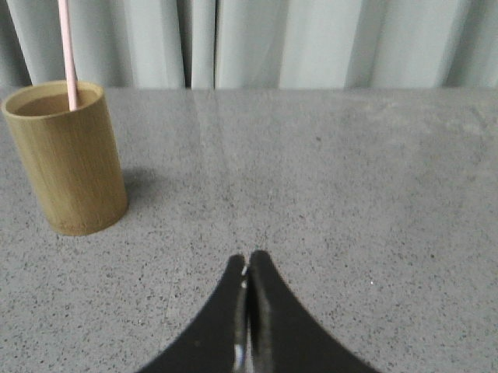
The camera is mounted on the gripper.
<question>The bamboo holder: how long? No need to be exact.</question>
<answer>It comes to about 146 mm.</answer>
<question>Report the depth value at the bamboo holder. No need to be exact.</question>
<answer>That's 316 mm.</answer>
